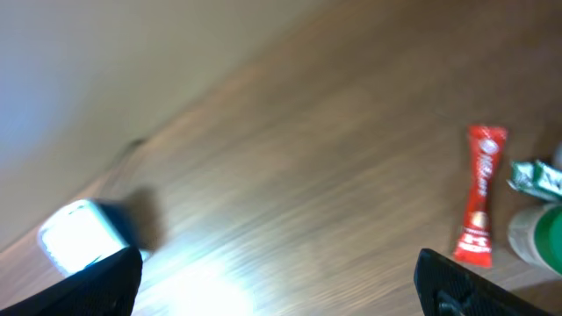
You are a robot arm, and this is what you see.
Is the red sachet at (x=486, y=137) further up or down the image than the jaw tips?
Up
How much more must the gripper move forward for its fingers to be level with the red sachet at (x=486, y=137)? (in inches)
9.8 in
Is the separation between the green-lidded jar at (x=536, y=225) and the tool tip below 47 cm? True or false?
True
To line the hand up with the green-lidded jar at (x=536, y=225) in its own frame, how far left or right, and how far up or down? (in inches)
9.5 in right and 3.9 in down
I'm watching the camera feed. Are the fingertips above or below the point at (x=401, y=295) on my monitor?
Above
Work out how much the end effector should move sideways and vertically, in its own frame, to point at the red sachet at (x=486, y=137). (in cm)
25.0 cm right and 4.8 cm down
